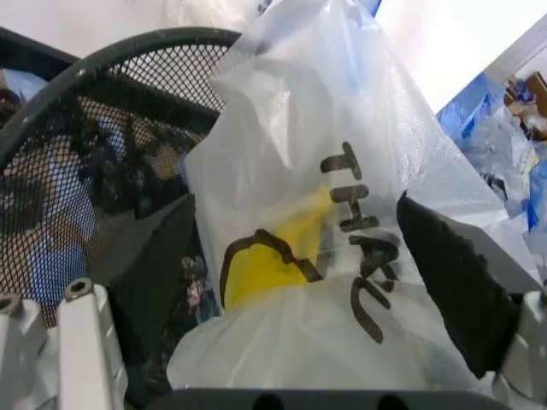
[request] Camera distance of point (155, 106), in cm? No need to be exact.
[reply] 46 cm or so.
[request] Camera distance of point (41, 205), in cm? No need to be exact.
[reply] 34 cm or so.
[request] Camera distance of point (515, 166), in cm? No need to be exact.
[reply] 81 cm or so.
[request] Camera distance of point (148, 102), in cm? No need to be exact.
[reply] 45 cm or so.
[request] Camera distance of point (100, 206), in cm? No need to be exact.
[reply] 37 cm or so.
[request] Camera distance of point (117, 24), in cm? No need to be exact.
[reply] 37 cm or so.
